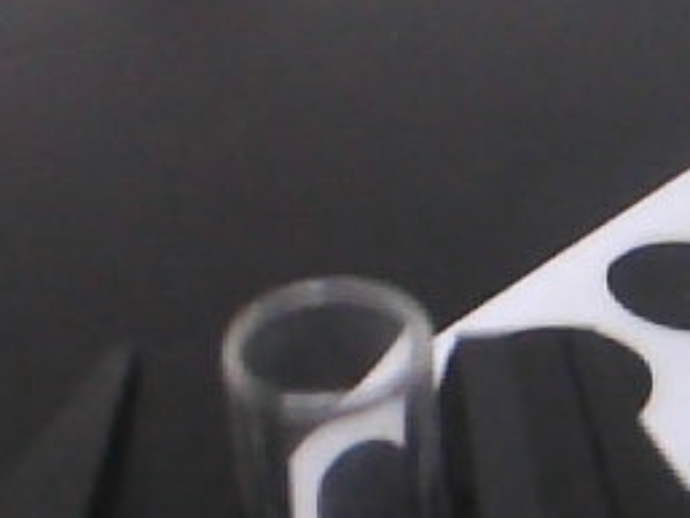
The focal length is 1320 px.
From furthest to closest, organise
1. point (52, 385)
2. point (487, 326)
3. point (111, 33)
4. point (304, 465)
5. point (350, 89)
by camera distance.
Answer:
1. point (111, 33)
2. point (350, 89)
3. point (52, 385)
4. point (487, 326)
5. point (304, 465)

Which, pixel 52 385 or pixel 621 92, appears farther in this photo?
pixel 621 92

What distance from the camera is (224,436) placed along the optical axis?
10.0 cm

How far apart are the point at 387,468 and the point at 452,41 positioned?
0.392 meters

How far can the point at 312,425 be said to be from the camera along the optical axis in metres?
0.097

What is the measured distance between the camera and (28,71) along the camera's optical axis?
486 millimetres

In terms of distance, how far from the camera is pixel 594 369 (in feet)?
0.354

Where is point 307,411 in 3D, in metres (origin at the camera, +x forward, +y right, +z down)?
(0.097, -0.003, 0.011)

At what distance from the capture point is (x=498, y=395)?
0.103m

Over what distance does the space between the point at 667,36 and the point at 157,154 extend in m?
0.187

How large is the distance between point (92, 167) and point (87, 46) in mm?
91

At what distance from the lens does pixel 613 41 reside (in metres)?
0.469

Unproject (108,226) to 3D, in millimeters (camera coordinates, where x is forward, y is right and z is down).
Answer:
(395, -70, -10)

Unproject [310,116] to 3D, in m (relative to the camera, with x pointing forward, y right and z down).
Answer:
(0.442, -0.011, -0.047)

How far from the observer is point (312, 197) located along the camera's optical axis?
1.311ft

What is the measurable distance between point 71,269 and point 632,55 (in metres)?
0.209

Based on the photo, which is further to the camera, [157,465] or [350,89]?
[350,89]

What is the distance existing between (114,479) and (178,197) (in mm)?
314

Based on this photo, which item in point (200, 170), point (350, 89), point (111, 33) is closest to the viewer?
point (200, 170)

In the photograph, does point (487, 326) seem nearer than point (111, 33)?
Yes

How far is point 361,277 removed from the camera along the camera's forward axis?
14.34 inches

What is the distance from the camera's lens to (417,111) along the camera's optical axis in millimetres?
439

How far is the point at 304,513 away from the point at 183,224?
29.9 cm
